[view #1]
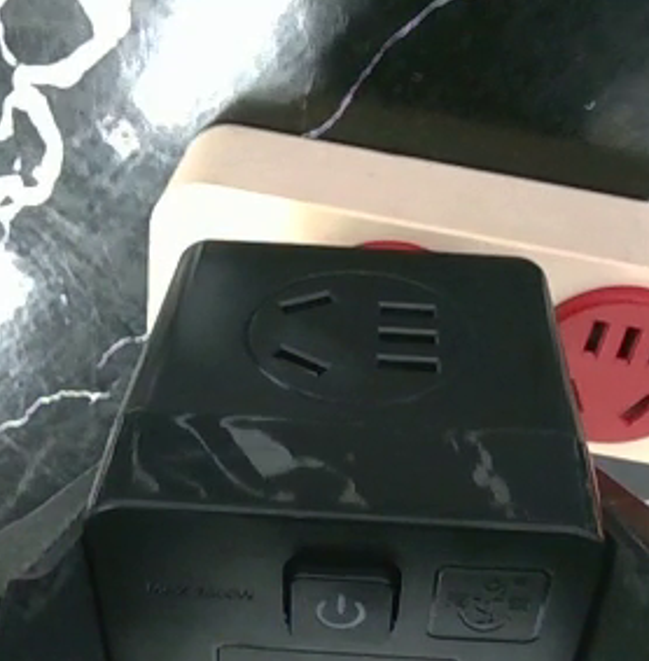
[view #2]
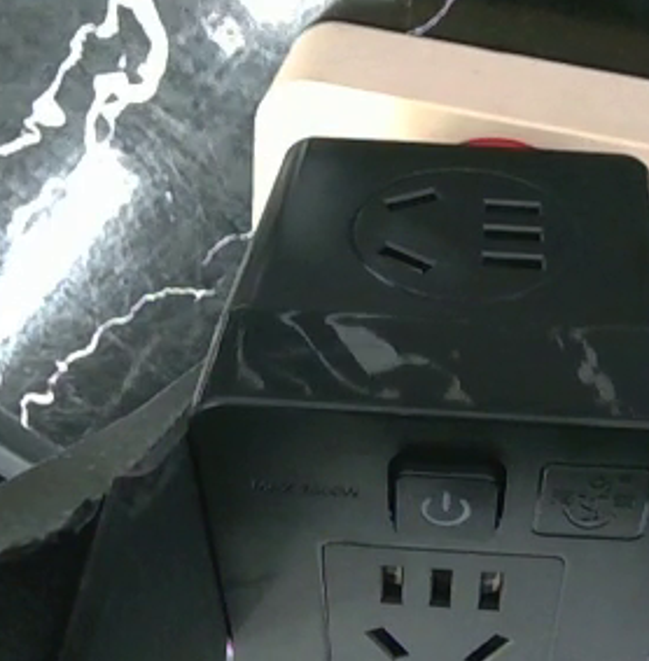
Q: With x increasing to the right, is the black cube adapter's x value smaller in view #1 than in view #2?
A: Yes.
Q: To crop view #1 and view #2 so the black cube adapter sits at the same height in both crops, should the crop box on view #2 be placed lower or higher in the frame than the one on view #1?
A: Higher.
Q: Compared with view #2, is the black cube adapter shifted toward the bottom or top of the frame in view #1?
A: Bottom.
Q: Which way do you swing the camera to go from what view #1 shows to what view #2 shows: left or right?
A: Left.
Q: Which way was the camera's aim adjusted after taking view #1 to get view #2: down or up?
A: Down.
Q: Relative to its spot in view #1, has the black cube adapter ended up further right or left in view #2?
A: Right.
